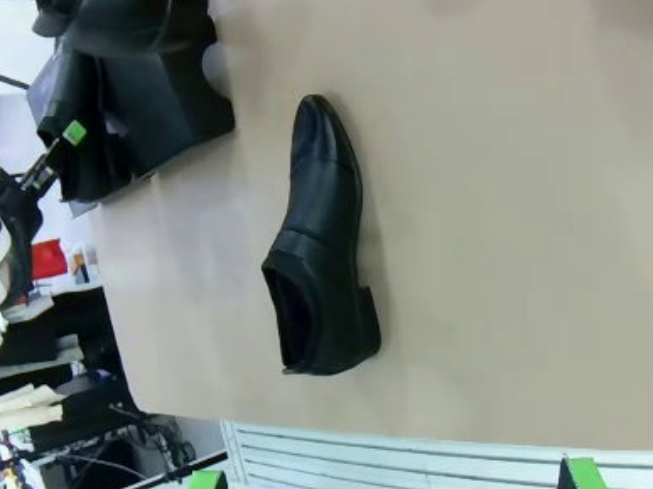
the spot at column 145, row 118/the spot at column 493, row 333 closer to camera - the spot at column 493, row 333
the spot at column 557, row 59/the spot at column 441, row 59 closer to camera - the spot at column 557, row 59
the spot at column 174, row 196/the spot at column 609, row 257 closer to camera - the spot at column 609, row 257
